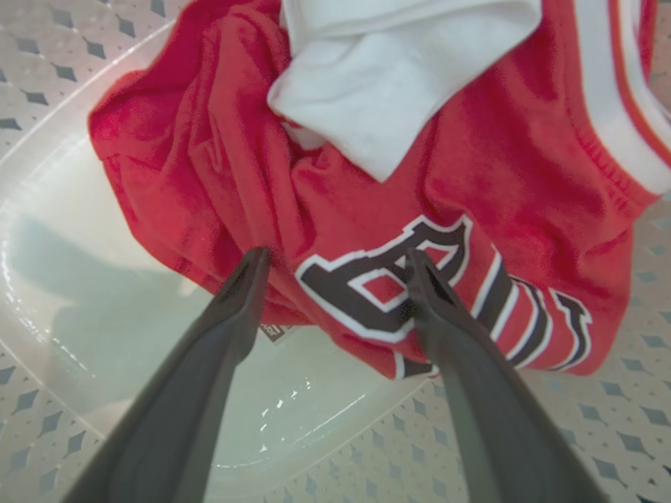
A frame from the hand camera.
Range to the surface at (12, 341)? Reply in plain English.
The camera is separated from the surface at (12, 341) by 11.9cm.
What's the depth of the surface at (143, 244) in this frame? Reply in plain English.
The z-distance from the camera to the surface at (143, 244) is 12.3cm.
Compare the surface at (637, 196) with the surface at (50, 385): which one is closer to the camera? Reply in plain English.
For the surface at (637, 196) versus the surface at (50, 385), closer to the camera is the surface at (637, 196).
